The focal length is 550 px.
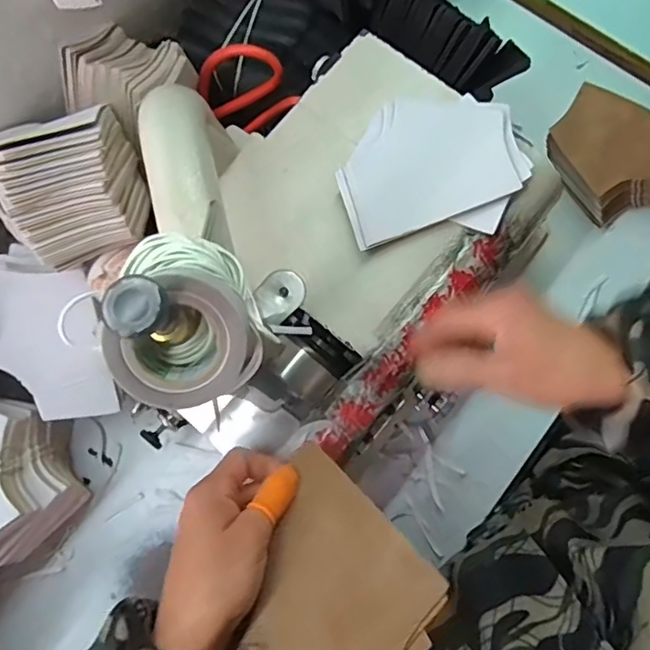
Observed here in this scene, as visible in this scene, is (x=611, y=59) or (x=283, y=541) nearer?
(x=283, y=541)

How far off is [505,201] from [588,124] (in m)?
0.196

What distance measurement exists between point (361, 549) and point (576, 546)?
133 millimetres

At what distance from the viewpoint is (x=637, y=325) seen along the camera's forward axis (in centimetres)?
29.8

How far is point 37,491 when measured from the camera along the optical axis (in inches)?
19.43

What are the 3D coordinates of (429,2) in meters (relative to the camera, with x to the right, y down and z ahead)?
(0.091, -0.282, 0.459)

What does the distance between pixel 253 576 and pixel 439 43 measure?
44.2 centimetres

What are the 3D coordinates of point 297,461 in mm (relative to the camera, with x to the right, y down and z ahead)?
(-18, 93, 381)

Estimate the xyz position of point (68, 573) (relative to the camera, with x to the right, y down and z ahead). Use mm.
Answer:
(-242, 235, 550)

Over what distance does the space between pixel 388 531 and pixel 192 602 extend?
122 mm

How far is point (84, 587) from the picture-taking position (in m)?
0.547

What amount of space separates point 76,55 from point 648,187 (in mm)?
535

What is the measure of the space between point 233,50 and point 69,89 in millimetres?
143

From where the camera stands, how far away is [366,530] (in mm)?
354

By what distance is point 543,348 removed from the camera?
330mm

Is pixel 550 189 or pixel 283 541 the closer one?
pixel 283 541

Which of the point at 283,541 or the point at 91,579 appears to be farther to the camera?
the point at 91,579

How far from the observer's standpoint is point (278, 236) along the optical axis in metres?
0.442

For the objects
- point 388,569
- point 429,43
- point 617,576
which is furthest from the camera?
point 429,43

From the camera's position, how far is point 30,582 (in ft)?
1.802

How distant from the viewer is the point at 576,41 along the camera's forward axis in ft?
1.915

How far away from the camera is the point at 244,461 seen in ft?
1.248

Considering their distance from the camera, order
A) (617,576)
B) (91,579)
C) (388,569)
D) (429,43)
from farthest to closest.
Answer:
(91,579) → (429,43) → (388,569) → (617,576)
